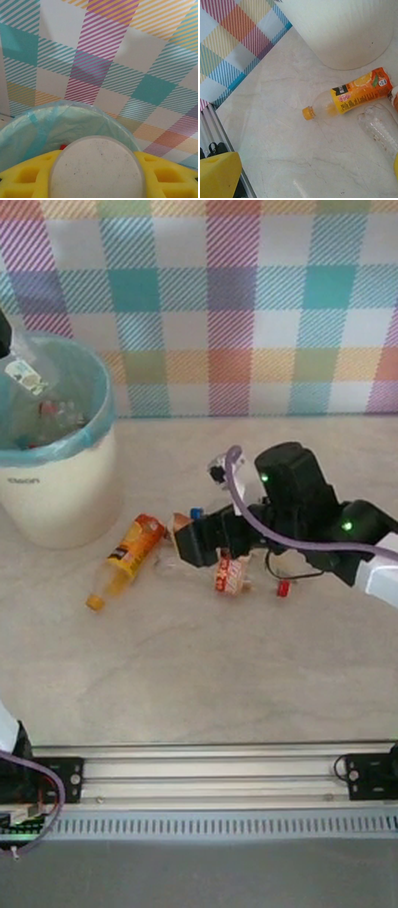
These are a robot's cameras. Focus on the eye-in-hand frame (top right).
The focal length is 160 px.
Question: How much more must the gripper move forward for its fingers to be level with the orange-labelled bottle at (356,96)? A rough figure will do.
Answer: 24 centimeters forward.

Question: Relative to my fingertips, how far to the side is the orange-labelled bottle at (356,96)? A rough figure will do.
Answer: 8 centimeters to the right, roughly.

